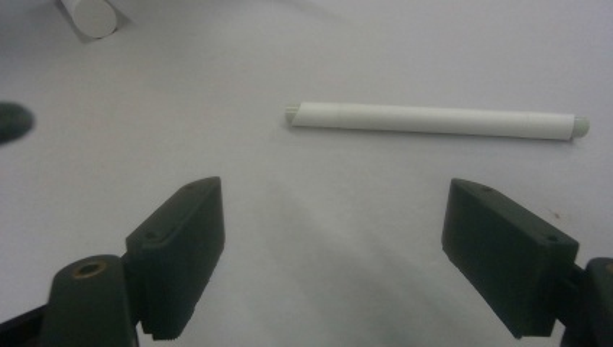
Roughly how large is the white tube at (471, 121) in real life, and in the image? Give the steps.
Actual size ~ 14.5 cm
Endpoints: (286, 112), (587, 128)
Size in pixels = sqrt((587 - 286)**2 + (128 - 112)**2) = 301 px
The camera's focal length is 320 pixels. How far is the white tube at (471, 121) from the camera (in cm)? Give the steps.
Distance from the camera = focal length * actual size / size in pixels = 320 * 14.5 / 301 = 15.4 cm
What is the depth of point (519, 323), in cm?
6.9
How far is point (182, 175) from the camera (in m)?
0.158
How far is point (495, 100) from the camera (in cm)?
17.2
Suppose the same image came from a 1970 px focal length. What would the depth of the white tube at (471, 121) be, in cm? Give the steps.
Distance from the camera = focal length * actual size / size in pixels = 1970 * 14.5 / 301 = 94.9 cm
